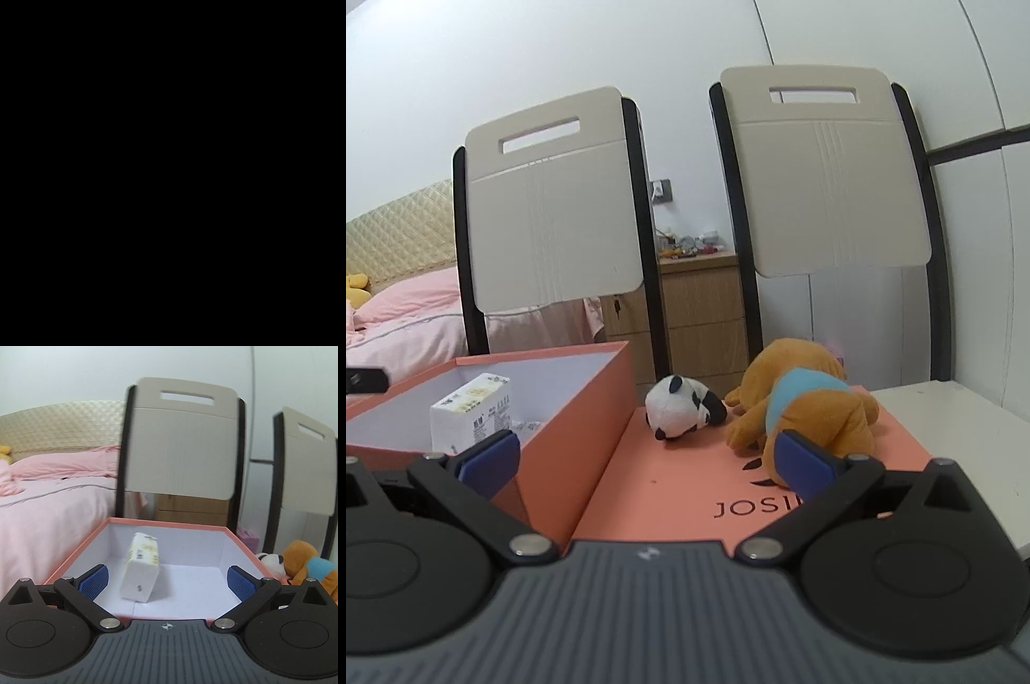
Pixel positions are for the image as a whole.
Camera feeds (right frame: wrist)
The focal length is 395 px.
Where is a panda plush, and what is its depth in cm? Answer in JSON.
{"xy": [683, 408], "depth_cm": 36.8}
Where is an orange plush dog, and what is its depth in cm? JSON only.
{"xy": [808, 411], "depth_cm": 27.8}
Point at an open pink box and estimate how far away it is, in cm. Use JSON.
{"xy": [572, 421], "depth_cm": 31.1}
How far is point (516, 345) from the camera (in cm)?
80.7
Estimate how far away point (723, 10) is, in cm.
113.4
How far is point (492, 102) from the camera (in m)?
1.321
